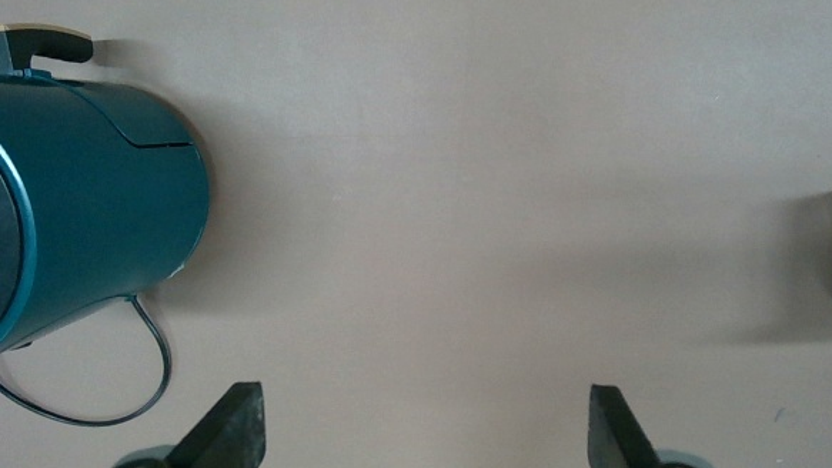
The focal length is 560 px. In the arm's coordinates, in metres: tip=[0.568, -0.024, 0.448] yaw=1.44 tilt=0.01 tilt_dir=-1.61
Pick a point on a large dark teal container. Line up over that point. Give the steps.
Large dark teal container: at (103, 173)
Spot straight below the gripper: (457, 231)
Error right in the image ≈ -0.284 m
Error up in the image ≈ 0.074 m
Image right, in the arm's axes = (cos(yaw), sin(yaw)) = (cos(1.44), sin(1.44)) = (0.130, 0.991)
Image up, in the arm's axes = (-sin(yaw), cos(yaw)) = (-0.991, 0.130)
Move = error right * image right + error up * image up = -0.284 * (0.130, 0.991) + 0.074 * (-0.991, 0.130) = (-0.110, -0.272) m
Goal = tip + move = (0.568, -0.024) + (-0.110, -0.272) = (0.458, -0.296) m
Length of the move = sqrt((-0.110)^2 + (-0.272)^2) = 0.293 m
Lined up already (within 0.02 m)? 0.293 >= 0.02, so no
